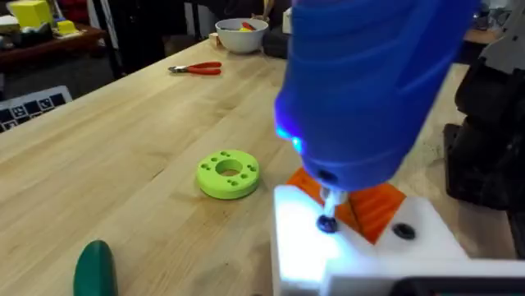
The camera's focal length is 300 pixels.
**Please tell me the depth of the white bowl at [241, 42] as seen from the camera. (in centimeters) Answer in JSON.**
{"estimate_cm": 83}

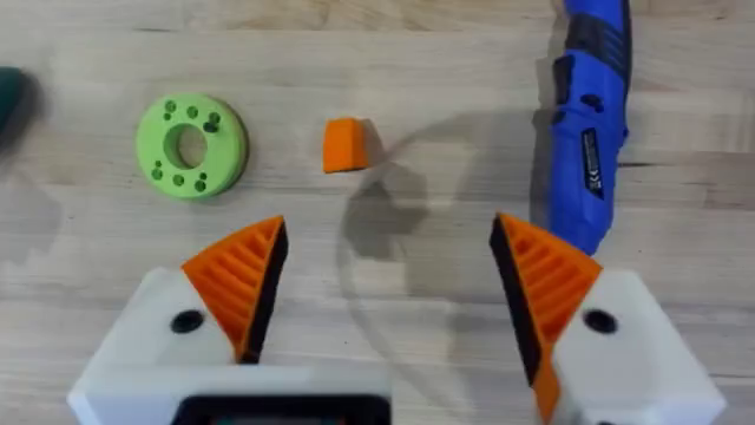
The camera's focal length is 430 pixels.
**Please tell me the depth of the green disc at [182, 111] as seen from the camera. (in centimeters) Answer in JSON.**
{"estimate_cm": 35}

